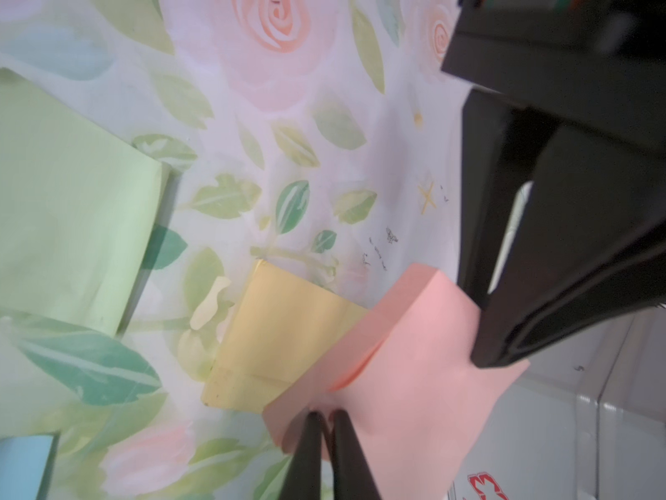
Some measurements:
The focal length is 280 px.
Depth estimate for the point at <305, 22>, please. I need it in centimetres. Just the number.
18.4
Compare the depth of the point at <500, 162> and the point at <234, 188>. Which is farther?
point at <234, 188>
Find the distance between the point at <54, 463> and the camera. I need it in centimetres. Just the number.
11.2
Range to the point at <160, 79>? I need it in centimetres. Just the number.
13.6
